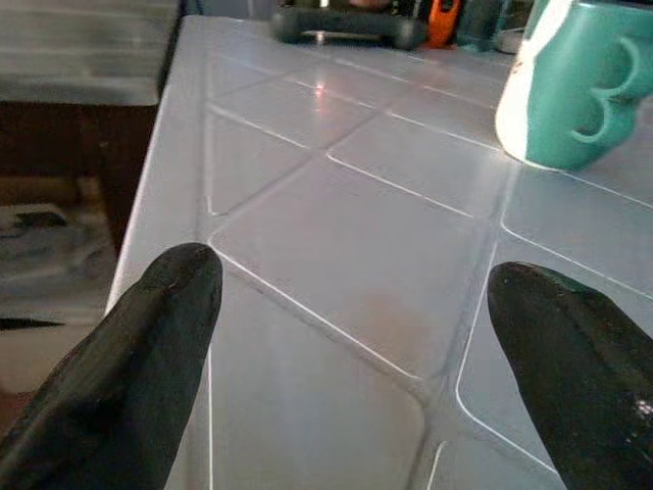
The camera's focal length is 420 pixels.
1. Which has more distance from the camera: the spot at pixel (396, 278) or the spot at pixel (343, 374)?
the spot at pixel (396, 278)
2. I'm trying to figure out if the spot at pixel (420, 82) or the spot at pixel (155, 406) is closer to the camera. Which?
the spot at pixel (155, 406)
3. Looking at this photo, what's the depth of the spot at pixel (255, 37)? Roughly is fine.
roughly 405 millimeters
